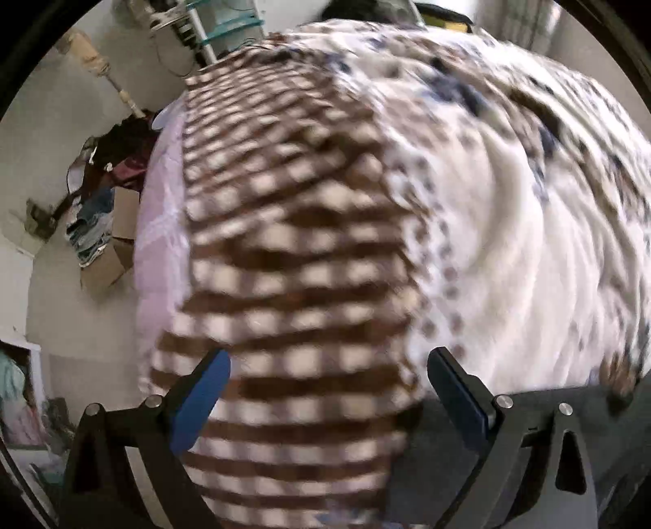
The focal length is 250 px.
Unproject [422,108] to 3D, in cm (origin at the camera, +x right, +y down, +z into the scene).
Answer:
(9.0, -16.2, 18.4)

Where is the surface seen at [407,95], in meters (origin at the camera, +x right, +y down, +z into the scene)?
(0.083, -0.191, 0.197)

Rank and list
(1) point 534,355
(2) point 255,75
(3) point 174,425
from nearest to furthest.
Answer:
1. (3) point 174,425
2. (1) point 534,355
3. (2) point 255,75

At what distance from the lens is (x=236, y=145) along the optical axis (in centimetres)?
19.0

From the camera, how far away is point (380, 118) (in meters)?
0.177

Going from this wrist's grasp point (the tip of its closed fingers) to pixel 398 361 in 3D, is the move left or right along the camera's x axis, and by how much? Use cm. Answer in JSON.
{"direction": "right", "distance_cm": 3.7}

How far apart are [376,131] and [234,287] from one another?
0.501ft

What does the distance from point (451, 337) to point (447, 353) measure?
0.032 m

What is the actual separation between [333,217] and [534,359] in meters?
0.158

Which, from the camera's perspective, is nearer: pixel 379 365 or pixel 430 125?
pixel 379 365

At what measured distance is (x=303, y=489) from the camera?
0.335 ft

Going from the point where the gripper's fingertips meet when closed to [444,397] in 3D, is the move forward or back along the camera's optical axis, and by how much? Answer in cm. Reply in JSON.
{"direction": "back", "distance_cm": 4.4}

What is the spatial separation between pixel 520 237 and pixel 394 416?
14.2cm

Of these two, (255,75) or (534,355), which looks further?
(255,75)

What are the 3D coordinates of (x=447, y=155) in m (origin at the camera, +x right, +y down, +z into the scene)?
(0.093, -0.095, 0.159)

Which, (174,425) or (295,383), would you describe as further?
(295,383)

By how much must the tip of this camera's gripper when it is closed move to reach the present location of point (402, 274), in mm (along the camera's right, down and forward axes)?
(42, -37, 4)

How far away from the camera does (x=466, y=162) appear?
15.6 cm

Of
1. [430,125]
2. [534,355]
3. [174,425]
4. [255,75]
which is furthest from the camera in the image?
[255,75]

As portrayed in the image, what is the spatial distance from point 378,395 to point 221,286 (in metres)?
0.111

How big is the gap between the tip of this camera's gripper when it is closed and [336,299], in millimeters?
24

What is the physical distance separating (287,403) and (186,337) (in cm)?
7.6

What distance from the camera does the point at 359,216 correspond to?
0.476 feet

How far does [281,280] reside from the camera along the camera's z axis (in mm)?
140

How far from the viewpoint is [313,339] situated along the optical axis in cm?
12.8

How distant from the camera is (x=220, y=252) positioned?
15.2 cm

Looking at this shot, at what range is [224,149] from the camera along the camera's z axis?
0.628 ft
